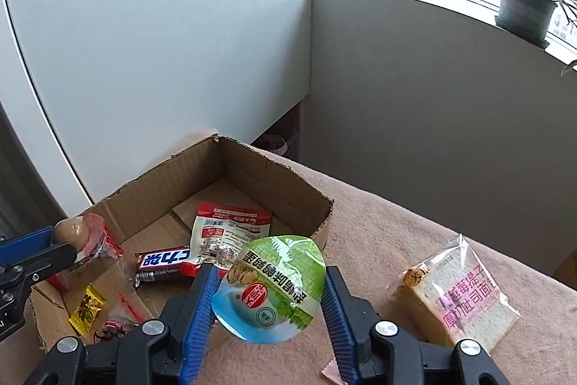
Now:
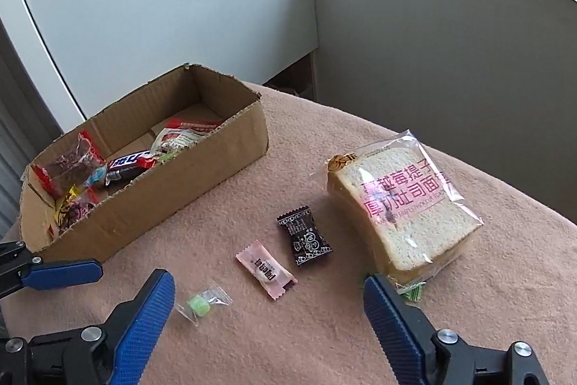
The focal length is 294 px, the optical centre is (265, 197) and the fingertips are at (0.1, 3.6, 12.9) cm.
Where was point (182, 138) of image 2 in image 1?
[229, 236]
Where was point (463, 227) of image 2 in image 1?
[506, 320]
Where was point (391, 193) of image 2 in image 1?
[459, 303]
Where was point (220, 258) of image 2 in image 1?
[304, 375]
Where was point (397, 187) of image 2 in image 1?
[462, 296]
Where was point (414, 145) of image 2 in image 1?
[468, 251]
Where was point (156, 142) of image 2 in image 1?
[194, 237]
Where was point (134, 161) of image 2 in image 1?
[171, 262]
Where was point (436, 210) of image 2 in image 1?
[488, 311]
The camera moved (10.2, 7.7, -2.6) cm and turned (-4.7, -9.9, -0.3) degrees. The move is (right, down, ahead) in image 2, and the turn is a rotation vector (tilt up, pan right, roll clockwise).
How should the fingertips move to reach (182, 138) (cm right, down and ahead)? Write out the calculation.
Match in image 1: (229, 236)
Lens distortion: small
Corrected for the turn = (229, 236) rotated by (4.7, 9.9, 0.3) degrees = (280, 211)
Disparity in x = 280 − 182 = 98 px
Pixels from centre = 280 − 265 = 15 px
Depth = (focal length × move right − pixels from centre × move ahead) / disparity = (294 × 10.2 − 15 × (-2.6)) / 98 = (2998.8 − (-39)) / 98 = 3037.8 / 98 = 31.0 cm
Right of the camera ≈ -9.1 cm
Down from the camera ≈ -6.5 cm
Offset = (right, down, depth) − fingertips = (-9.1, -6.5, 31.0) − (0.1, 3.6, 12.9) = (-9.2, -10.1, 18.1) cm
Would the fingertips close on that exact spot? no
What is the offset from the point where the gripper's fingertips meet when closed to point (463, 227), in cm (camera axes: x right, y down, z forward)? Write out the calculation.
Match in image 1: (506, 320)
Lens distortion: too large to triangulate
Depth by eye ≈ 16.7 cm
Right of the camera ≈ 13.5 cm
Down from the camera ≈ 2.1 cm
Offset = (right, down, depth) − fingertips = (13.5, 2.1, 16.7) − (0.1, 3.6, 12.9) = (13.4, -1.5, 3.8) cm
Would the fingertips close on that exact spot? no
